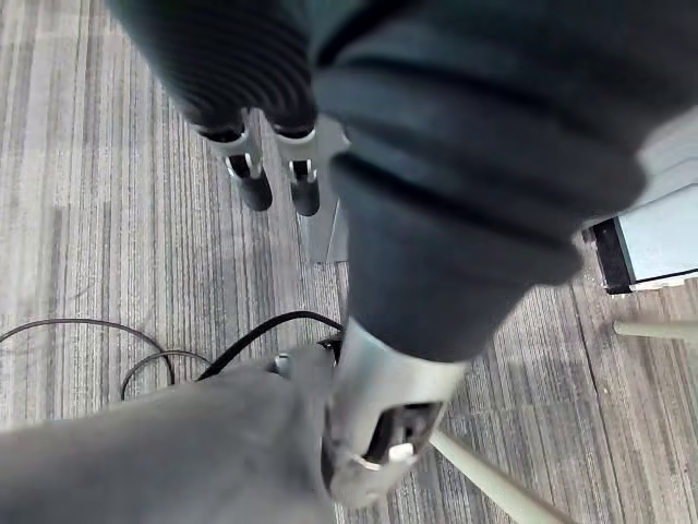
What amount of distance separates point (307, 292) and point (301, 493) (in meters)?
0.38

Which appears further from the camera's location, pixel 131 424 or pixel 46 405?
pixel 46 405

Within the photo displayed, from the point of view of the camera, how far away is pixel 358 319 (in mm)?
79

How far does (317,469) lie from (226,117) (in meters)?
0.14

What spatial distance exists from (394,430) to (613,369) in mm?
613

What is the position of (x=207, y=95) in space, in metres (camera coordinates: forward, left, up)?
(0.072, 0.033, 0.039)

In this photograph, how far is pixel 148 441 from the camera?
4.04 inches

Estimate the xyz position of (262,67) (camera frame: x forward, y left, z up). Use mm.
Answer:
(64, 18, 40)

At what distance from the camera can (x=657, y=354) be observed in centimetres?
55.3

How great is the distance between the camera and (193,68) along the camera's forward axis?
63 millimetres

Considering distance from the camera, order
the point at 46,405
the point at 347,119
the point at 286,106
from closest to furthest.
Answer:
the point at 347,119 < the point at 286,106 < the point at 46,405

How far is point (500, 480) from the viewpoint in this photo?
11.31 inches

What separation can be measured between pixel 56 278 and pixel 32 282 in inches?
1.35

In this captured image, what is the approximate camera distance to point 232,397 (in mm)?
126

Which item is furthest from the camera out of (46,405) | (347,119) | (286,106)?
(46,405)

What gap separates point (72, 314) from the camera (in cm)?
47.1

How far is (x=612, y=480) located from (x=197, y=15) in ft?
2.31

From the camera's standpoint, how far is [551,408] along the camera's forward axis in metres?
0.51

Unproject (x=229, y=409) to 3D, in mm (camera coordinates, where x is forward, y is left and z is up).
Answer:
(121, 46, -50)

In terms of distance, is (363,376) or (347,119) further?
(363,376)

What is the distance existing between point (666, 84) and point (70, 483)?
158 mm

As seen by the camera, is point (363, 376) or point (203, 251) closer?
point (363, 376)

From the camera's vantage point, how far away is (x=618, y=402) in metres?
0.53
